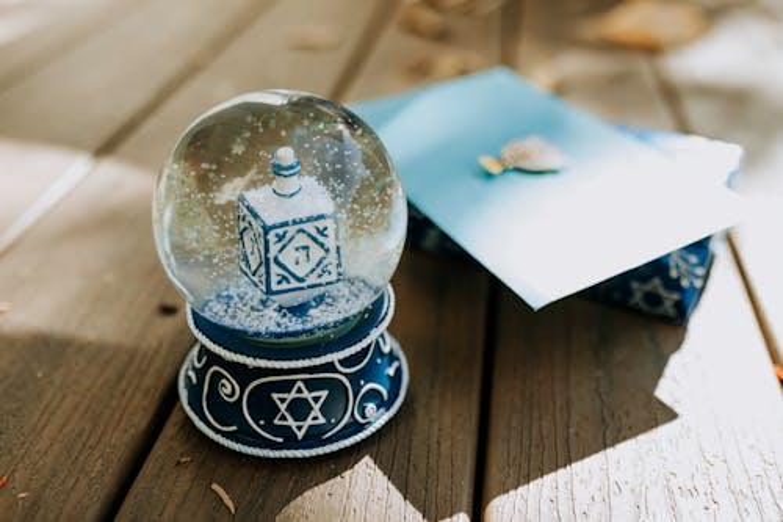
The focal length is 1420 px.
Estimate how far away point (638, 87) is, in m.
0.83
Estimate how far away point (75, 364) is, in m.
0.58
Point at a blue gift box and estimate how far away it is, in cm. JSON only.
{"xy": [652, 278], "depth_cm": 60.3}
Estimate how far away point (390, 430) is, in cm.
54.9
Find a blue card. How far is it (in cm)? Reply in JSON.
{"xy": [544, 209], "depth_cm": 60.0}
